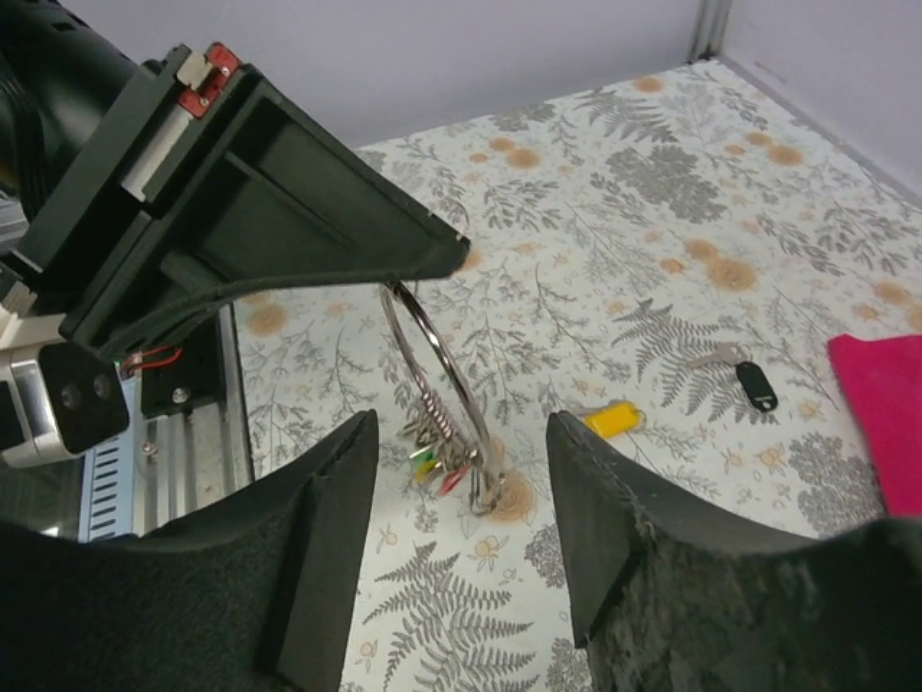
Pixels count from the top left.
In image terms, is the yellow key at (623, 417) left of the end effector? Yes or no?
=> No
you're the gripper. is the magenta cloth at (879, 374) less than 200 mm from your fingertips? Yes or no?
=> No
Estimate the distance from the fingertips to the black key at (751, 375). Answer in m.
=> Roughly 0.397 m
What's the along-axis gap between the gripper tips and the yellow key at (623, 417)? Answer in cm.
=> Roughly 16.8 cm
